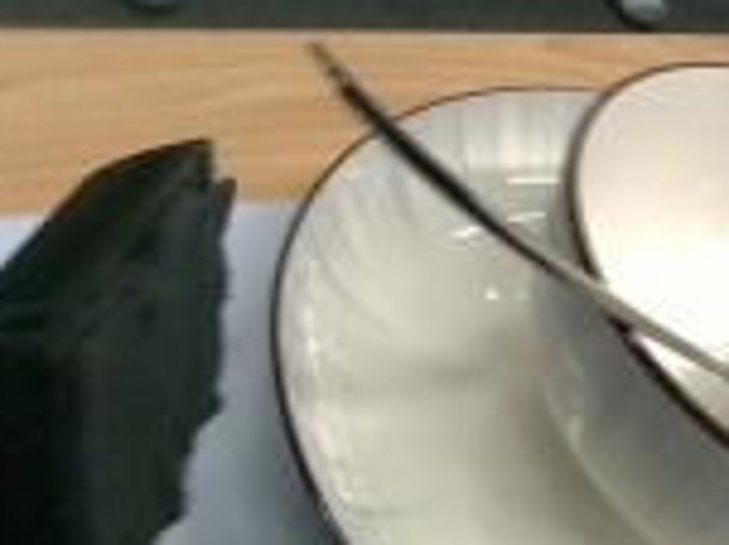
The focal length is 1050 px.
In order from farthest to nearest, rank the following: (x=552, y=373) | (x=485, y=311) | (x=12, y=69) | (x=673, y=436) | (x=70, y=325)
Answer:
1. (x=12, y=69)
2. (x=485, y=311)
3. (x=552, y=373)
4. (x=673, y=436)
5. (x=70, y=325)

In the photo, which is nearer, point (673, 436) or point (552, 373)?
point (673, 436)

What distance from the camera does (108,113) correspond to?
310mm

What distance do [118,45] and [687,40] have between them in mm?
223

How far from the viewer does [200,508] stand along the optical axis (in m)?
0.21

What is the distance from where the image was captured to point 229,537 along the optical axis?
0.675 ft

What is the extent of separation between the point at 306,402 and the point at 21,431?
0.13 meters

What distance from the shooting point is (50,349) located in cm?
7.0

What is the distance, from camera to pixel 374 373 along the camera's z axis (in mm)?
226

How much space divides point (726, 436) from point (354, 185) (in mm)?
110

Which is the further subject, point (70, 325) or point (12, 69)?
point (12, 69)

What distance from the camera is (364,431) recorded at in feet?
0.70

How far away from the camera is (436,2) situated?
4.884 ft

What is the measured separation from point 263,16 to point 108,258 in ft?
4.42

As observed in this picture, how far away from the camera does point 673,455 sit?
16.3 centimetres

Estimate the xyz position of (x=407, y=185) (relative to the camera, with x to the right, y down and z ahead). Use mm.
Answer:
(11, -21, 252)

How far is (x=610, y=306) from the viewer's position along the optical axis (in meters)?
0.17

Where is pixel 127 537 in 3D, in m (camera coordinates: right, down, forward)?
(-0.017, 0.020, 0.081)

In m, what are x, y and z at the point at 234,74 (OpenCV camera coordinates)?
(-0.041, -0.063, 0.332)

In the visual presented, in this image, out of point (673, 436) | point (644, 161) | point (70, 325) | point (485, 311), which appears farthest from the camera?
point (485, 311)

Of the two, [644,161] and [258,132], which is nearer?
[644,161]

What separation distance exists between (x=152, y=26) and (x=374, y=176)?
1151mm

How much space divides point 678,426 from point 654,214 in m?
0.06
